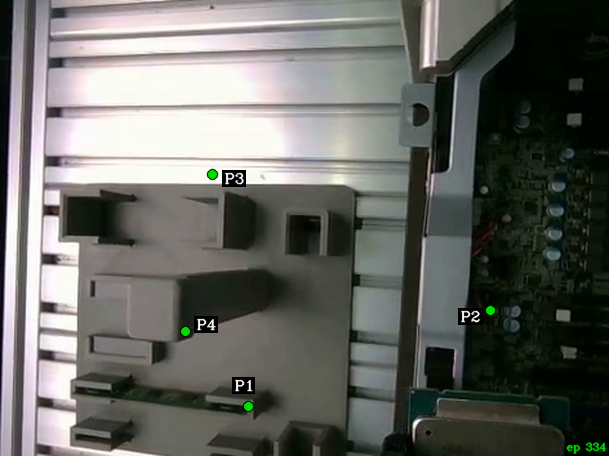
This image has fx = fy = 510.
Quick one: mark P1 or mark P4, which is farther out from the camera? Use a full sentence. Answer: Between mark P4 and mark P1, the greater distance from the camera belongs to mark P1.
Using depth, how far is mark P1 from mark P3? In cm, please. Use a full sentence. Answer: Going straight from mark P1 to mark P3 covers 16.8 cm.
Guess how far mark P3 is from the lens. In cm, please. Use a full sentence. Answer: From the viewpoint of this photo, mark P3 is 38.4 cm away.
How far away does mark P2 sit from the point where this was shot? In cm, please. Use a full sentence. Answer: The distance from the camera to mark P2 is 31.0 cm.
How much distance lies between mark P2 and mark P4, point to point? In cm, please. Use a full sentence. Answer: Mark P4 lies at a distance from mark P2 of about 18.6 cm.
